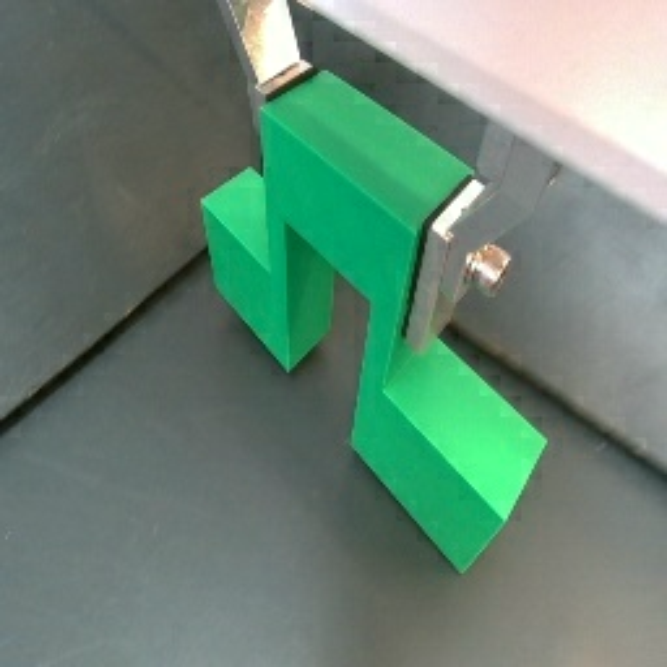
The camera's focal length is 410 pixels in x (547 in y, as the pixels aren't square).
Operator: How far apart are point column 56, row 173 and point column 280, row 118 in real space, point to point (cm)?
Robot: Just about 14.2 centimeters.
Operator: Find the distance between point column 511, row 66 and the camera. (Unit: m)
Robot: 0.066 meters or so.
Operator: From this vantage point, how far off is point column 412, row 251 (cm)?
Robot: Maybe 11.6 centimeters.
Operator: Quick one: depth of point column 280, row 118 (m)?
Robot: Close to 0.137 meters.
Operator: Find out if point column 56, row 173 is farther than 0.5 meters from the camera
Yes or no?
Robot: No
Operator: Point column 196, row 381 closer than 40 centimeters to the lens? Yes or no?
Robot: Yes
